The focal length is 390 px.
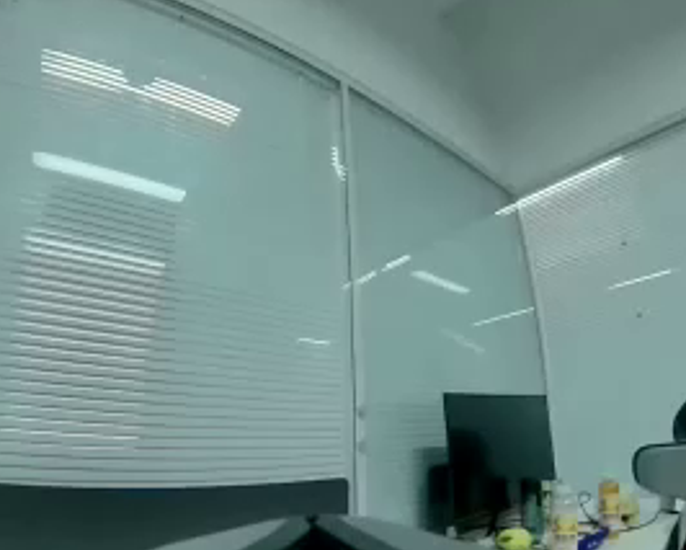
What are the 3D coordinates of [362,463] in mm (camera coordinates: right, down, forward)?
(58, 485, 934)

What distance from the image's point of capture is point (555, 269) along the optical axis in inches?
72.55

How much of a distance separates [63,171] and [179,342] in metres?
0.45

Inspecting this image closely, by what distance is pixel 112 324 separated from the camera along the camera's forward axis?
672 mm

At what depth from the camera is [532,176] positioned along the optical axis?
1985 millimetres

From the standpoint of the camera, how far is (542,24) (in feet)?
6.64

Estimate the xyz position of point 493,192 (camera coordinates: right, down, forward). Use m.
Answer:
(0.767, -0.428, 1.952)

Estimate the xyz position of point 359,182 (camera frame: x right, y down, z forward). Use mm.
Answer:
(58, -309, 1294)

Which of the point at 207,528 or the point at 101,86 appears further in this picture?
the point at 101,86

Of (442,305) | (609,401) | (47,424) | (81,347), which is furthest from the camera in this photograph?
(609,401)

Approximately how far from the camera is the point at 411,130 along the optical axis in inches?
64.07

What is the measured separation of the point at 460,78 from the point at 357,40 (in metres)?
0.83

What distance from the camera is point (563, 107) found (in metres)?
1.90

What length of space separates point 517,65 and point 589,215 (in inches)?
40.09

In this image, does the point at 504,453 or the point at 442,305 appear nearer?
the point at 504,453

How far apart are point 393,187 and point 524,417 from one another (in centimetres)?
90.9

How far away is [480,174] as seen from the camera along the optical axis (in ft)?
6.31

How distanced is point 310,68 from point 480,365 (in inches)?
48.83

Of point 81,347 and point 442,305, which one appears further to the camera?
point 442,305

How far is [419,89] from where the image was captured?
1773 millimetres

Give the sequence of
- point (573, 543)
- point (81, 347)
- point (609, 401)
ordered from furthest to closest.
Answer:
1. point (609, 401)
2. point (573, 543)
3. point (81, 347)

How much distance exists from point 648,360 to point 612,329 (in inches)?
8.21

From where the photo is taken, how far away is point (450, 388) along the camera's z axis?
1260mm
